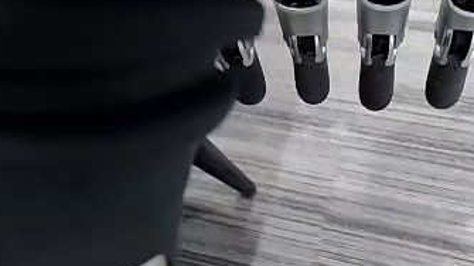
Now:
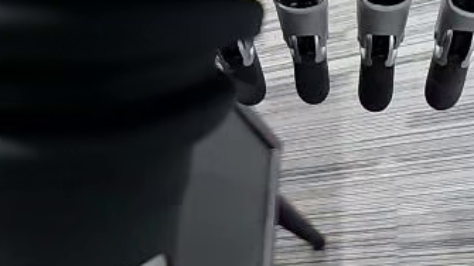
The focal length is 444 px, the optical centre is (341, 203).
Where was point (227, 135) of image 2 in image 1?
hidden
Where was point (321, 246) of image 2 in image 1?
[250, 195]
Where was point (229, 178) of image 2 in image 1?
hidden
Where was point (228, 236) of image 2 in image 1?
hidden
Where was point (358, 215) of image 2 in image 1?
[295, 174]
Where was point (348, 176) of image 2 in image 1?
[296, 130]
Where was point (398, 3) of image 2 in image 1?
on the gripper
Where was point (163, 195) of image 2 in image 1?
on the gripper
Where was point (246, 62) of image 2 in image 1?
on the gripper
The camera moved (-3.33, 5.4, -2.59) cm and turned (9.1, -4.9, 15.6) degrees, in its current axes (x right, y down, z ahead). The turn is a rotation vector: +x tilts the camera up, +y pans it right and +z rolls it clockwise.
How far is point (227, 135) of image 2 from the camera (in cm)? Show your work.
Match in image 1: hidden, so can't triangulate
Depth by eye ≈ 37.9 cm
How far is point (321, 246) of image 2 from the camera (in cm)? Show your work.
Match in image 1: (250, 195)
Lens distortion: small
Without the rotation = (250, 195) rotated by (-9.1, 4.9, -15.6) degrees = (298, 285)
Shift in y = 285 - 246 = 39 px
Pixels from centre = 285 - 203 = 82 px
Depth = (focal length · move down - pixels from centre · move ahead) / shift = (444 · 5.4 - 82 · (-2.59)) / 39 = (2397.6 - (-212.38)) / 39 = 2609.98 / 39 = 66.9 cm
